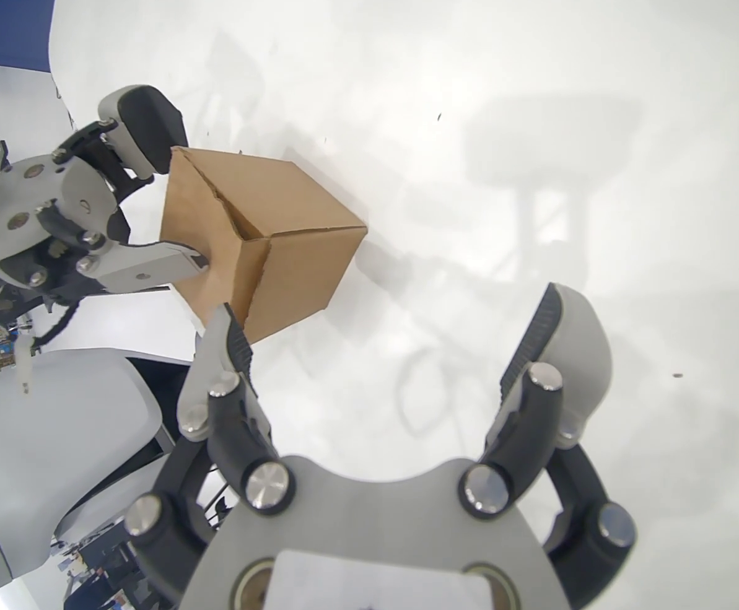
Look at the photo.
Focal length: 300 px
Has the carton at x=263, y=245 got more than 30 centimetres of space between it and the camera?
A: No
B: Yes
A
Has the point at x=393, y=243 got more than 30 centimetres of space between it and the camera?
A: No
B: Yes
A
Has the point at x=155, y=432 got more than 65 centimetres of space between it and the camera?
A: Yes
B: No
B
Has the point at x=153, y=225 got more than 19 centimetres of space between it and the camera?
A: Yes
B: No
A
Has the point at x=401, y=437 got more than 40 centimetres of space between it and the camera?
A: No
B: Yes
A
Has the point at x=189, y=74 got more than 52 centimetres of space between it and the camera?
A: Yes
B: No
B
